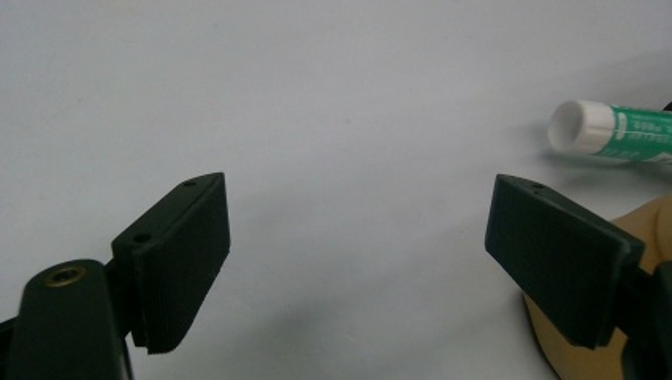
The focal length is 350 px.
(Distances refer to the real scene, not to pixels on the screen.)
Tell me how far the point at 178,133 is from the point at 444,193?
0.131 m

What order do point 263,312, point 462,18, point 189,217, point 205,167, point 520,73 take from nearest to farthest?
point 189,217 → point 263,312 → point 205,167 → point 520,73 → point 462,18

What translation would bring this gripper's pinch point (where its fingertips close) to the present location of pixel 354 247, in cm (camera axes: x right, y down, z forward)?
(-0.2, 2.3, 3.5)

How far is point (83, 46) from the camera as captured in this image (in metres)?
0.184

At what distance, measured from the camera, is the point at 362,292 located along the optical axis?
137mm

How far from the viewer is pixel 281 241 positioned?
144 millimetres

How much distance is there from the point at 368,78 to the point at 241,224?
0.113m

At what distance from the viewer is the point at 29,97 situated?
16.3cm

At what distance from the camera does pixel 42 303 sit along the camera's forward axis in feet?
0.187

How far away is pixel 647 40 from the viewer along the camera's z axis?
0.259 m

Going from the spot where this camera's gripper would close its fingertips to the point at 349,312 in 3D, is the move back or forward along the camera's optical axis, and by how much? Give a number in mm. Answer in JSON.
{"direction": "forward", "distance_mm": 21}

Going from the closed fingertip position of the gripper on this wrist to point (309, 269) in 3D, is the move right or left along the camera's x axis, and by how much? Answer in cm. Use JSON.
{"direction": "left", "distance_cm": 2.0}

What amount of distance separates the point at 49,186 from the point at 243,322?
0.330ft

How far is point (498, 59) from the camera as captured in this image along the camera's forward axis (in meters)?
0.225

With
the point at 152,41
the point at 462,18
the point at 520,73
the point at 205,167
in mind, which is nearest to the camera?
the point at 205,167

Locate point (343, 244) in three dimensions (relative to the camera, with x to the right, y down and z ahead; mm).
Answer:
(3, 23, 146)

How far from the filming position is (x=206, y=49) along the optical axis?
0.195 m

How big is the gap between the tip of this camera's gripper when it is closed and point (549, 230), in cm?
5.1

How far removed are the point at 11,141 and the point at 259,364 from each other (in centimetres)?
14.6

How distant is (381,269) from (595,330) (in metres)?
0.080

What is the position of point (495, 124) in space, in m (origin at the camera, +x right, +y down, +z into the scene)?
(0.090, -0.037, 0.194)

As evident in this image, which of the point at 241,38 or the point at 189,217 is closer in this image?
the point at 189,217

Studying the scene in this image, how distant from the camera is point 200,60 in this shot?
0.190 m

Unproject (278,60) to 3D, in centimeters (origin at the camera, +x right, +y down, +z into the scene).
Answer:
(-3.3, -7.5, 19.8)

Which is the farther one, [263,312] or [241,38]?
[241,38]

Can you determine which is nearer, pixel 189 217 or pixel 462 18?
pixel 189 217

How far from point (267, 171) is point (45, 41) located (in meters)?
0.144
